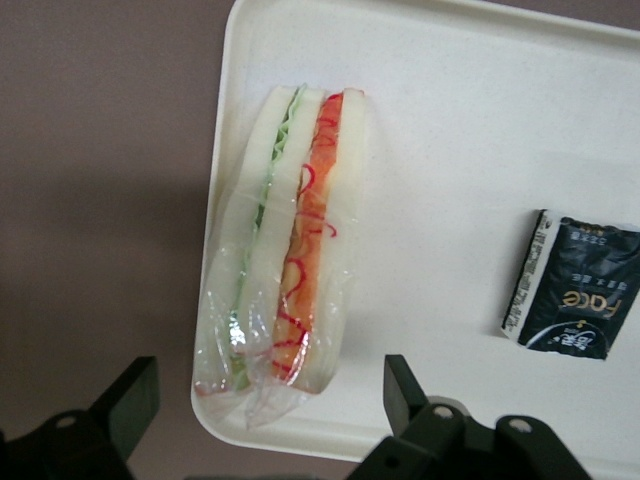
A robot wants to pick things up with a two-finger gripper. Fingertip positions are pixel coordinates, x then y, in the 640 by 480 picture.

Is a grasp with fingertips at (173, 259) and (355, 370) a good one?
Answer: Yes

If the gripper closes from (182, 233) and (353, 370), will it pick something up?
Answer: Yes

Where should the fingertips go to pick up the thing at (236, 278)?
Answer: [[168, 271], [391, 306]]

